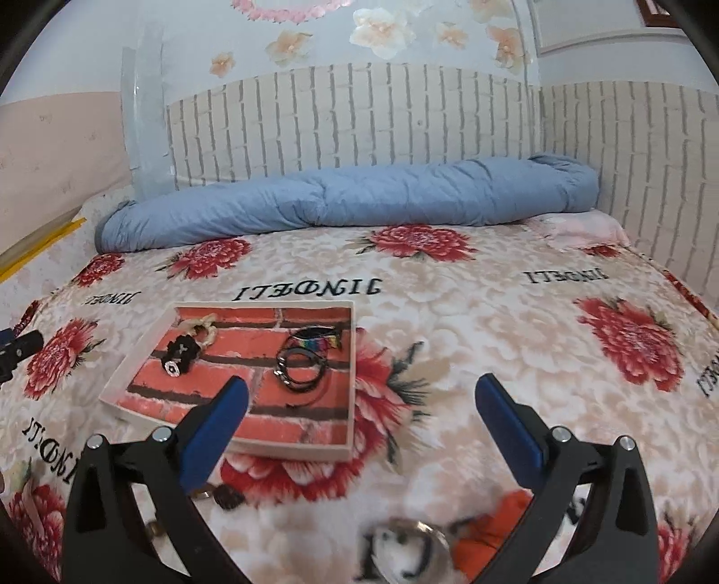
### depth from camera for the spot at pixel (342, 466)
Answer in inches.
8.9 inches

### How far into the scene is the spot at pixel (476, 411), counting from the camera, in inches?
10.4 inches

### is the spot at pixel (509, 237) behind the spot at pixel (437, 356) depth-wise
Yep

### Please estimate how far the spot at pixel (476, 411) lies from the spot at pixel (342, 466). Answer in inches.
6.0 inches

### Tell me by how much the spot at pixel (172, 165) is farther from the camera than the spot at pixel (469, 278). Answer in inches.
20.1 inches

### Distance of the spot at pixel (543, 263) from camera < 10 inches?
Nope

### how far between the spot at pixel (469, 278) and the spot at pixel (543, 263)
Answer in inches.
9.5 inches

